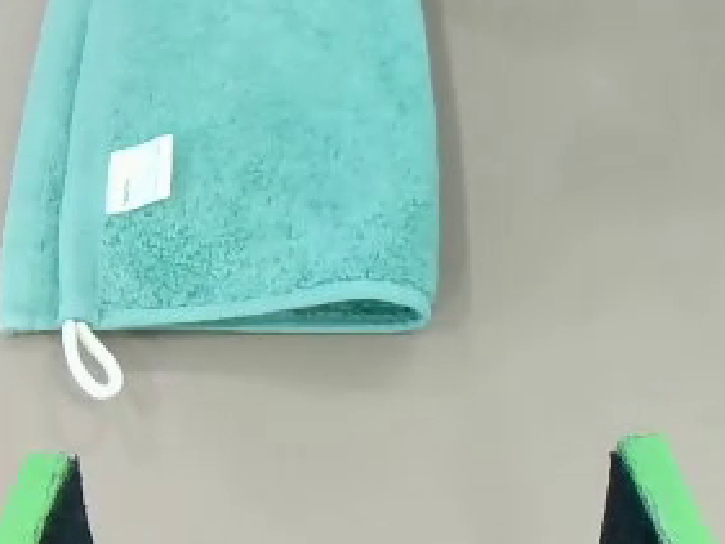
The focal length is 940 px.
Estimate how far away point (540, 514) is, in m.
0.327
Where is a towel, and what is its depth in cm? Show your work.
Pixel: (230, 91)
Edge pixels: (25, 104), (427, 54)
Span in pixels = sqrt((427 - 25)**2 + (104 - 54)**2) = 405 px
True span ~ 18.6 cm
Depth = focal length * true span / span in pixels = 940 * 18.6 / 405 = 43.2 cm
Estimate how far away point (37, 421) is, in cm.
34.3
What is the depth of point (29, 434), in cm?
34.0
